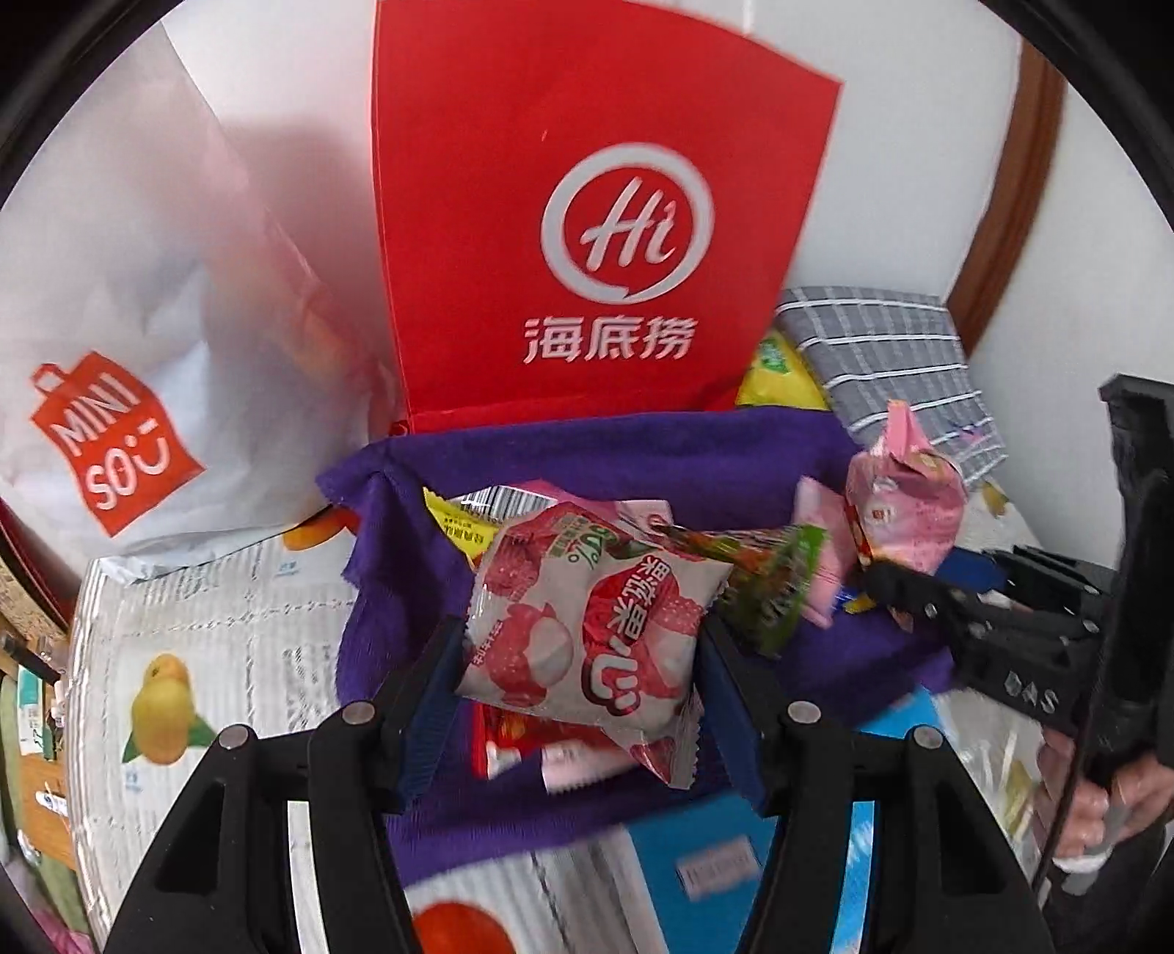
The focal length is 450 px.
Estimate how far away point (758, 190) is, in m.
0.172
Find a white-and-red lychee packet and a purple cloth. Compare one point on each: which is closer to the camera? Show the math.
White-and-red lychee packet: pixel (585, 617), depth ≈ 10.1 cm
Purple cloth: pixel (731, 468), depth ≈ 29.8 cm
Compare the depths: 10.1 < 29.8
Closer to the camera: white-and-red lychee packet
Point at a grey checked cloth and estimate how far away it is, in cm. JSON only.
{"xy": [870, 346], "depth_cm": 34.3}
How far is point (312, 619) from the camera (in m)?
0.198
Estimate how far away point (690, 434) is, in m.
0.283
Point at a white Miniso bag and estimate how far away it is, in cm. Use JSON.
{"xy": [202, 419], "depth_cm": 13.8}
